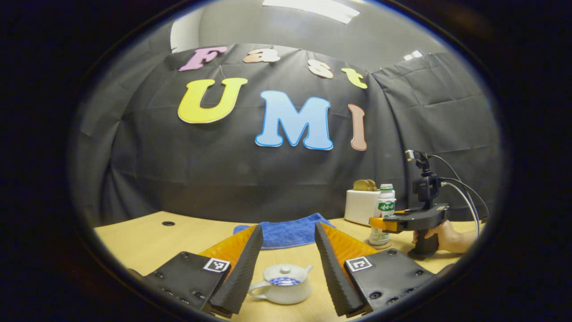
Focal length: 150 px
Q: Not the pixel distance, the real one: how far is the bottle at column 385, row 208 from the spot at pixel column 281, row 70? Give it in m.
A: ~0.875 metres
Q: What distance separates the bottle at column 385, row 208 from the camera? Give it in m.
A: Roughly 0.304 metres from the viewpoint.
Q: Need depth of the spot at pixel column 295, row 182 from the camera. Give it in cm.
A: Roughly 60.4 centimetres.
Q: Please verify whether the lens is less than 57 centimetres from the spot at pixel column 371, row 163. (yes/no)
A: no
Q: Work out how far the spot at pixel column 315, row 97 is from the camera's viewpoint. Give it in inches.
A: The depth is 26.6 inches.
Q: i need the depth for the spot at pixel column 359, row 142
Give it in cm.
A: About 72.5 centimetres from the camera.
